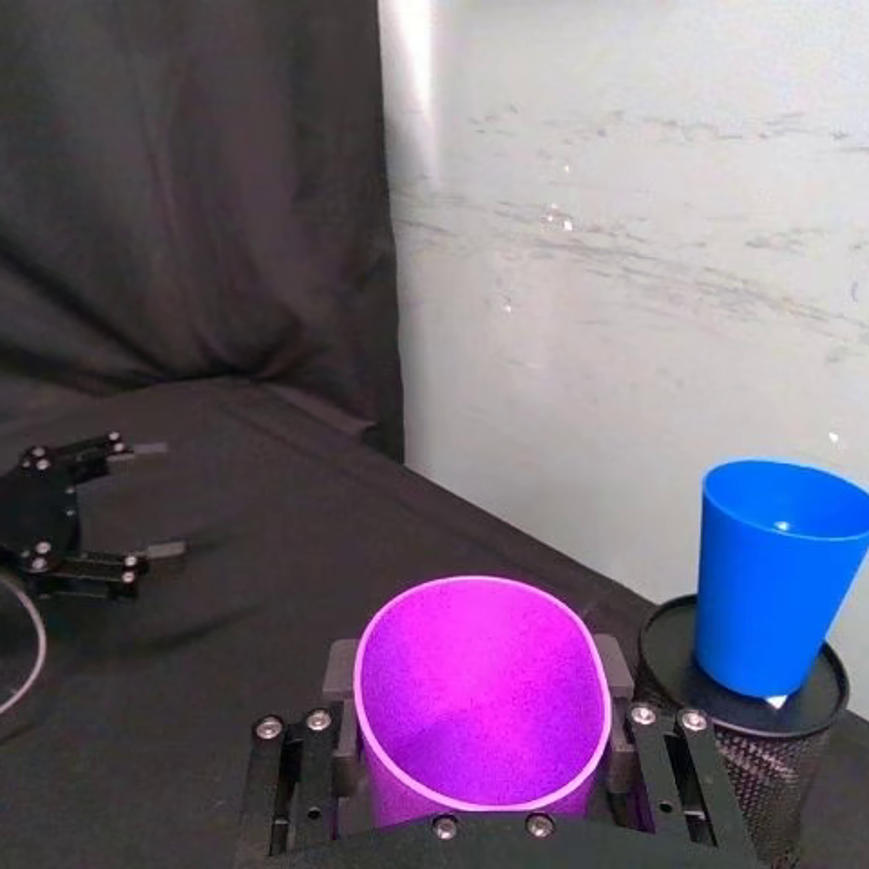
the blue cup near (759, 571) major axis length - 94 mm.
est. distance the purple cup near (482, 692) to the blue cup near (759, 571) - 141 mm.
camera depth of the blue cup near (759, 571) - 258 mm.
